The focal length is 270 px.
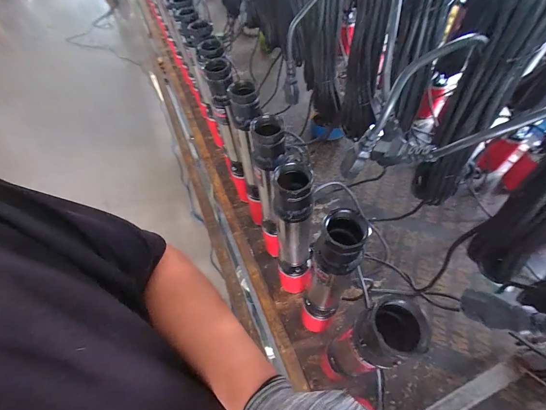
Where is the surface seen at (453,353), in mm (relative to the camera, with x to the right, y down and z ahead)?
(413, 340, 610)

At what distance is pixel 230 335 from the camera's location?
32.1cm

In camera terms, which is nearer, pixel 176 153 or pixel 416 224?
pixel 416 224

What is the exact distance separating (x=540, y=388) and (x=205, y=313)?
2.392 feet

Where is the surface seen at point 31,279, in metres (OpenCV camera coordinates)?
(-0.167, 0.051, 0.189)

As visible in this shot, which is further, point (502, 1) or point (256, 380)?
point (256, 380)

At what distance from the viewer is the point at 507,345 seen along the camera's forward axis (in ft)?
1.98

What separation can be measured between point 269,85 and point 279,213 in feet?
2.38

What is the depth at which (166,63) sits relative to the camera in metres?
1.49

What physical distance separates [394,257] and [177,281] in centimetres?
61.3

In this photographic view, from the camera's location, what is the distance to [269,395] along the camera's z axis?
0.27 meters

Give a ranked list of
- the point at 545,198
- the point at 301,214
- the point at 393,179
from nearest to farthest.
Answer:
the point at 545,198, the point at 301,214, the point at 393,179

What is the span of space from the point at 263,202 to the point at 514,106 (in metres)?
0.54

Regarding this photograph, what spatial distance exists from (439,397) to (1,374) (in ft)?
2.38

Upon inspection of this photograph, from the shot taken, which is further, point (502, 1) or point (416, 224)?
point (416, 224)

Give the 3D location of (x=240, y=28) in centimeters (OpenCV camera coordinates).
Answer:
(-14.5, -79.6, 123.1)

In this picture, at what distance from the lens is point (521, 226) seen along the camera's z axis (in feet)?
0.90

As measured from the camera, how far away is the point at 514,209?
0.916ft

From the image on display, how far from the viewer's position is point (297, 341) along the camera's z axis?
65.0 cm

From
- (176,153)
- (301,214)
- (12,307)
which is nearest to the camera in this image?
(12,307)

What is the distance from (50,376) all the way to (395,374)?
653 mm

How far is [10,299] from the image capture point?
0.17 meters

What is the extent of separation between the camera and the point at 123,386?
207 mm
